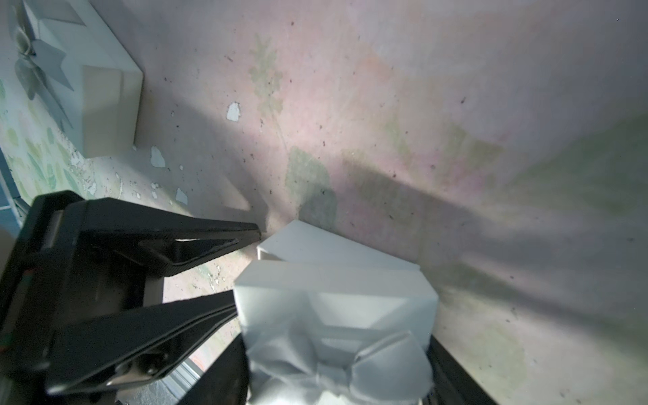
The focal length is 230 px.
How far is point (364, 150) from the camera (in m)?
0.107
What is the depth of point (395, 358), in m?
0.070
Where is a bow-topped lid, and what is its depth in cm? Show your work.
Position in the image: (336, 291)
Endpoints: (242, 332), (430, 332)
Span in pixels = 430 - 242 = 188 px
True span ~ 6.2 cm
Distance from the camera = focal length * true span / span in pixels = 230 * 6.2 / 188 = 7.6 cm
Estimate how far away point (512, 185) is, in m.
0.086
